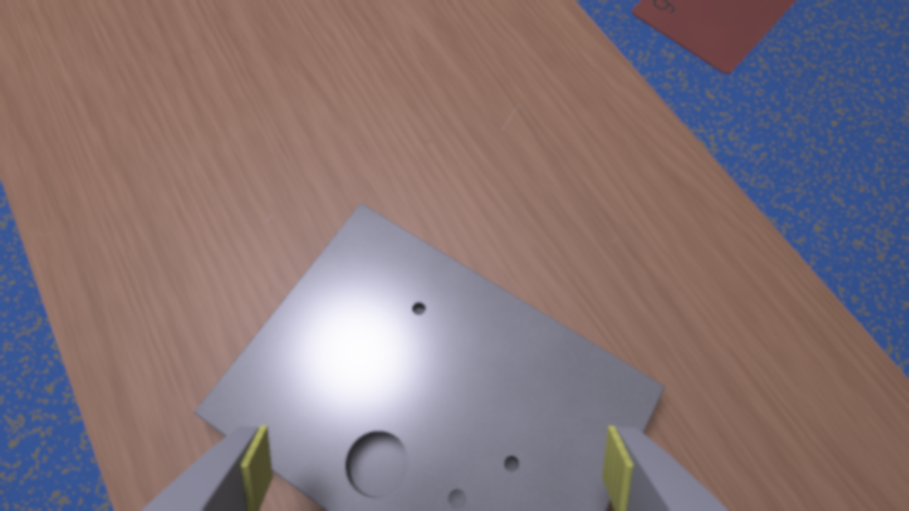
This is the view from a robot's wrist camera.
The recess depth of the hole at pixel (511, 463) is 0.7 cm.
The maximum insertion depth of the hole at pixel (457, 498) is 0.4 cm.
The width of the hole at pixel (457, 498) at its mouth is 0.5 cm.
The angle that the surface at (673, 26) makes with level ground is 0°.
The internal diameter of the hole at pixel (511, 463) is 0.5 cm.
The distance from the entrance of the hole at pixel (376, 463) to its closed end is 1.1 cm.
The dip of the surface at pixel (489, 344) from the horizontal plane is 0°.
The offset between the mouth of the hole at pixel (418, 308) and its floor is 0.7 cm.
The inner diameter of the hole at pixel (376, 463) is 2.0 cm.
